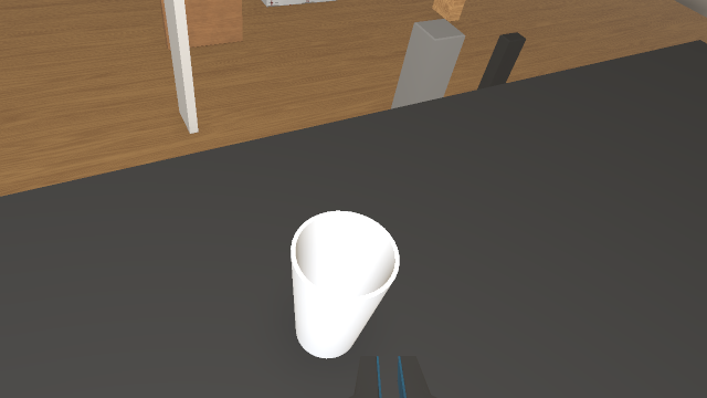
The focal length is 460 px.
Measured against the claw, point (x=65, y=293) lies left.
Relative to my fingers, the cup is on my left.
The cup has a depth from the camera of 15in.
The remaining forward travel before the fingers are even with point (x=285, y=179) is 15in.
